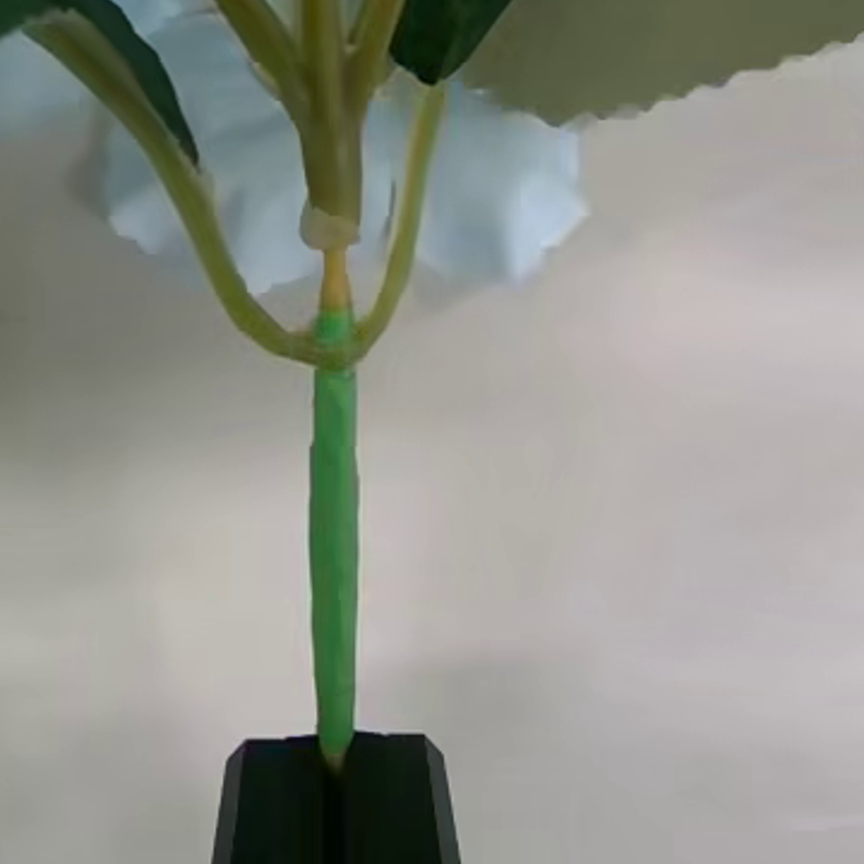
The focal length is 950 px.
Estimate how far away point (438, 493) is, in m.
0.14
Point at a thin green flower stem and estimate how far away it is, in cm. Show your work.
Pixel: (426, 126)
Edge pixels: (371, 349), (441, 87)
Apparent size = sqrt((441 - 371)**2 + (349 - 87)**2) = 271 px
True size ~ 3.7 cm
Depth = focal length * true size / apparent size = 950 * 3.7 / 271 = 13.0 cm
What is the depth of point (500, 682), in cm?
14.0
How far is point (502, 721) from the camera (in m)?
0.14
